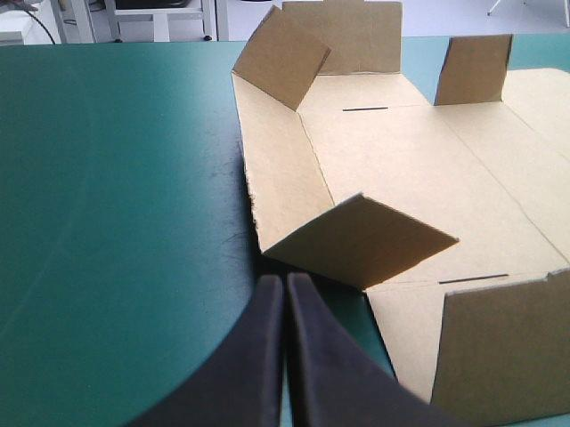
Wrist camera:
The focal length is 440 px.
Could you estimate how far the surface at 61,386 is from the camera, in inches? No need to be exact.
~11 inches
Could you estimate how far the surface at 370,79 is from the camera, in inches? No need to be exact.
~25 inches
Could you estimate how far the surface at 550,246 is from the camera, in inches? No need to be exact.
~15 inches
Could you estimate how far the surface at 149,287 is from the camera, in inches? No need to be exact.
~13 inches
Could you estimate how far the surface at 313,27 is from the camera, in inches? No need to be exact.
~24 inches
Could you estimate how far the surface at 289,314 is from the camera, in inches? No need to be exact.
~4 inches
